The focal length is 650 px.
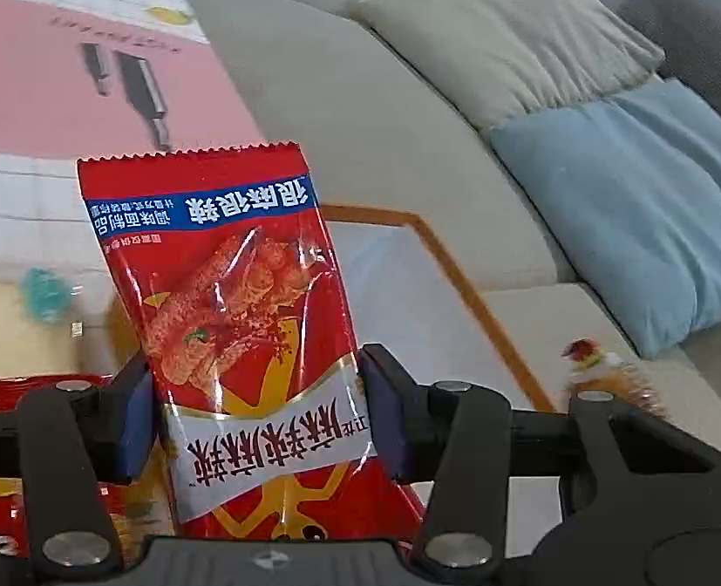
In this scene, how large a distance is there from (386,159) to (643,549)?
0.75 m

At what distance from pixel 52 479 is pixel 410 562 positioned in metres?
0.04

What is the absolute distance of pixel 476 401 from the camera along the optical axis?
0.10 metres

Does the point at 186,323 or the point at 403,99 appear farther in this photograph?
the point at 403,99

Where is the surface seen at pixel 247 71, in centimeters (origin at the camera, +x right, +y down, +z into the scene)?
(-13.9, -27.7, 77.4)

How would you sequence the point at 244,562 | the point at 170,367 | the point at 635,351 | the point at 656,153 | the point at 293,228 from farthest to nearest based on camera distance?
the point at 656,153
the point at 635,351
the point at 293,228
the point at 170,367
the point at 244,562

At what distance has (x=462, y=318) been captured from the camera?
1.486 ft

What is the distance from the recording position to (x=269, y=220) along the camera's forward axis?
0.472 feet

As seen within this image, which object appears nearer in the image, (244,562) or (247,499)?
(244,562)

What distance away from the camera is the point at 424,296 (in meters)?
0.48

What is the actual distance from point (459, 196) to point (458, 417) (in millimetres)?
745

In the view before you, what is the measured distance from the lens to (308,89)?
2.695 ft

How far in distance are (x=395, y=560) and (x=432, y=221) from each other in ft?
2.29

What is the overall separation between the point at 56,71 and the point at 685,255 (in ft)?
2.59

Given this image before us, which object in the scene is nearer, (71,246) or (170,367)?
(170,367)

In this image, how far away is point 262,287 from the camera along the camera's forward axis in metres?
0.14

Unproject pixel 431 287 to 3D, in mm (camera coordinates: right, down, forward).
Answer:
(52, -4, 472)

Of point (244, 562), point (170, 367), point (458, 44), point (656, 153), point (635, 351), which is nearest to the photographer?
point (244, 562)

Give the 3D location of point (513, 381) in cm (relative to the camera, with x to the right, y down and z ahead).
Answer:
(10.1, 5.9, 42.1)

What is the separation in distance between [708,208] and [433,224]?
0.43 meters

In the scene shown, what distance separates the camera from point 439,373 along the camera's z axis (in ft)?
1.54

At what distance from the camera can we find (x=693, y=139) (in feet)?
2.99

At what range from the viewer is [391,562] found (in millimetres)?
66
